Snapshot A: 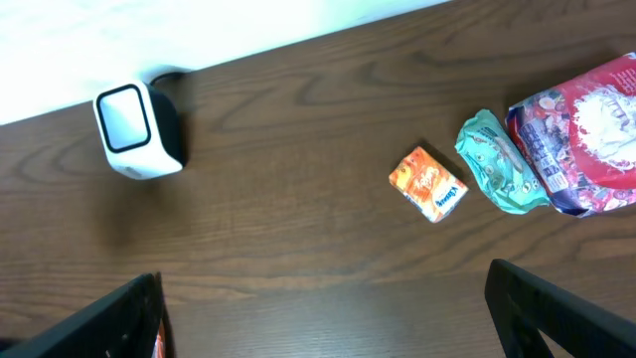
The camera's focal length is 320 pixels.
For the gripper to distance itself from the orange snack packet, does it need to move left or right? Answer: left
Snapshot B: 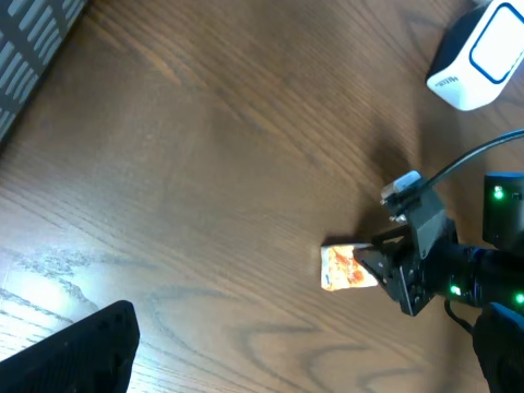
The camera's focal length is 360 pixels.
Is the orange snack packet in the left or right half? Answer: right
